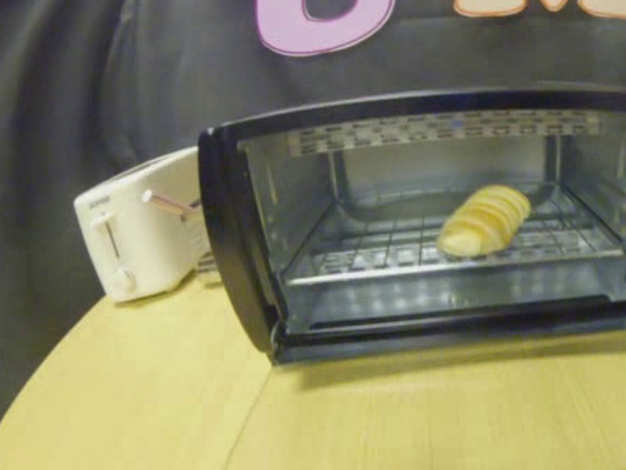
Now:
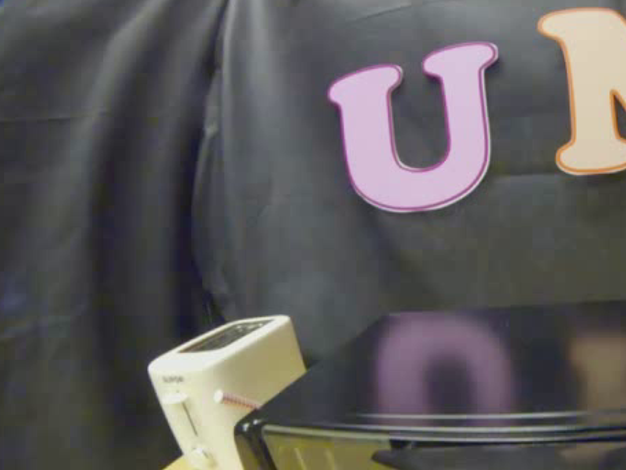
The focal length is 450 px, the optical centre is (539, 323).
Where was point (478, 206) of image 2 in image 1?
[378, 45]
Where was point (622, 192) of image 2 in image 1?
[512, 32]
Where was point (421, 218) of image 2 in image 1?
[324, 59]
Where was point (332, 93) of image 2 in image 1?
out of view
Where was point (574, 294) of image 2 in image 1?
hidden
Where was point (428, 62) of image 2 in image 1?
out of view
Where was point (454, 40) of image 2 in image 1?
out of view
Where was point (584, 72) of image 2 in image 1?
out of view
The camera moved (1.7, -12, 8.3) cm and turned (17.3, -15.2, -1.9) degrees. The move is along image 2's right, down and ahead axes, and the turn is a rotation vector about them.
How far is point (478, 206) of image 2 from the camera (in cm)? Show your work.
Same point in image 1: (378, 45)
Lens distortion: too large to triangulate
Estimated depth ≈ 66.7 cm
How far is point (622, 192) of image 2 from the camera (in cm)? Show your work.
Same point in image 1: (512, 32)
Lens distortion: too large to triangulate
Estimated depth ≈ 63.7 cm
